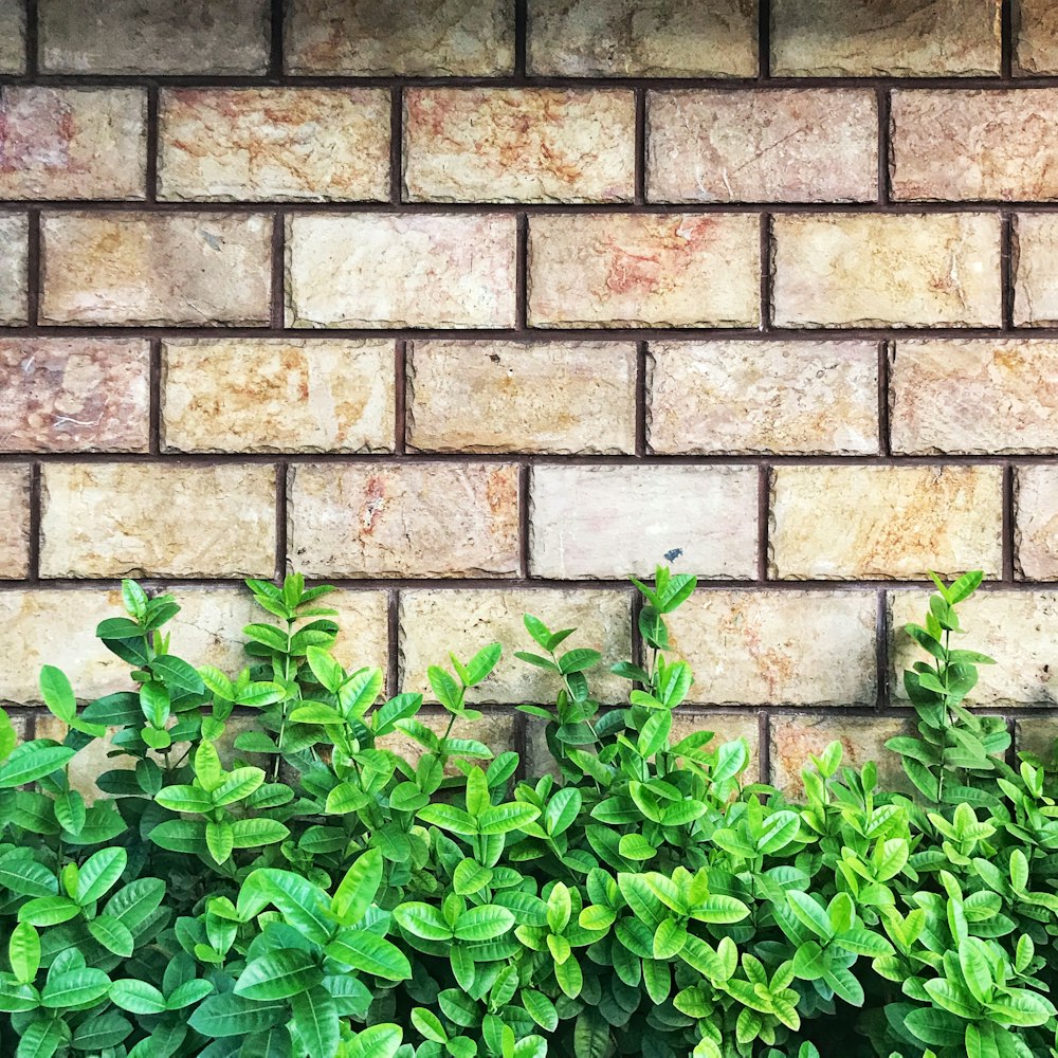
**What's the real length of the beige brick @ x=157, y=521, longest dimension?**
0.195 m

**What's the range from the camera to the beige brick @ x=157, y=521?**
1.019 m

